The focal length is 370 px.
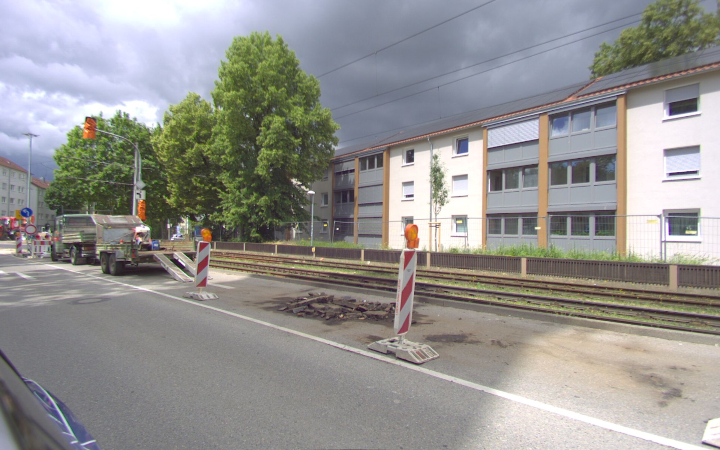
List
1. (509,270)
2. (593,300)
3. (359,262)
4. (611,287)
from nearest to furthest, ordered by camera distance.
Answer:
(593,300)
(611,287)
(509,270)
(359,262)

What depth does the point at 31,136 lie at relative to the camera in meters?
43.9

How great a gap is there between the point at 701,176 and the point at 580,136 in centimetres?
506

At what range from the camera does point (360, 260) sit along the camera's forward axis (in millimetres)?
18814

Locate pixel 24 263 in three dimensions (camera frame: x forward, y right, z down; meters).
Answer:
(18.80, -16.55, 1.92)

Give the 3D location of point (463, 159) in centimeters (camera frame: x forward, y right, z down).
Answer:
(2465, 717, -409)

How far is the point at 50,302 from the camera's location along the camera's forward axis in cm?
804

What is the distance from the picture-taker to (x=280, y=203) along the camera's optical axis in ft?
101

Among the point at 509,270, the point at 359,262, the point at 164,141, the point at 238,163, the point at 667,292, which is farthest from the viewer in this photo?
the point at 164,141

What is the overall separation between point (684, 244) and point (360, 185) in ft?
70.4

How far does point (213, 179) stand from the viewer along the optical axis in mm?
36309

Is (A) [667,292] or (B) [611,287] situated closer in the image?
(A) [667,292]

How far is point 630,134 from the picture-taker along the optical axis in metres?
17.5

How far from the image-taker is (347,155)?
34725 mm

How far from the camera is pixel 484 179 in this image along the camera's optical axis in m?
22.9

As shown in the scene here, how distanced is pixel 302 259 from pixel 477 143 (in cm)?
1309

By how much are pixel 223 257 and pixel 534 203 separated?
18782 mm

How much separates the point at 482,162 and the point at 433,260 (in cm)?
1063

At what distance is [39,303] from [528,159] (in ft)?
70.5

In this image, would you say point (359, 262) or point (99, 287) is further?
point (359, 262)

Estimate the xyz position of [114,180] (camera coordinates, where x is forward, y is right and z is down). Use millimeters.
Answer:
(39399, -25270, -4426)

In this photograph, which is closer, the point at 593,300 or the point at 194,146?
the point at 593,300

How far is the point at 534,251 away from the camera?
587 inches
